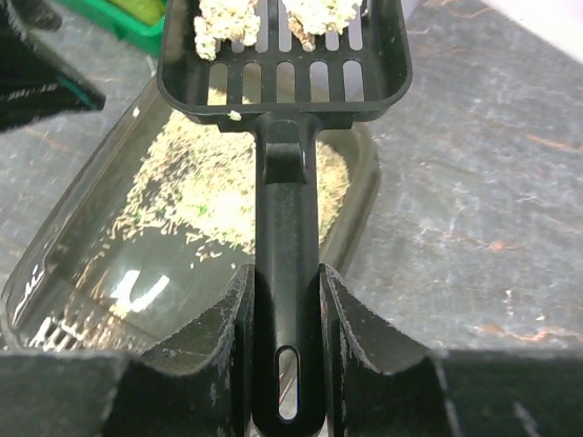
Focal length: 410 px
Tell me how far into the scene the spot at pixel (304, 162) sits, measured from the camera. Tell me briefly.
About 5.7 inches.

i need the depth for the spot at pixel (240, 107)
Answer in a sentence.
I'd say 6.1 inches.

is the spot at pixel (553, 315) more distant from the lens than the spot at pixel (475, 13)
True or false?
False

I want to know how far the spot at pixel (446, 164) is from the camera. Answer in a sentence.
The depth is 20.5 inches.

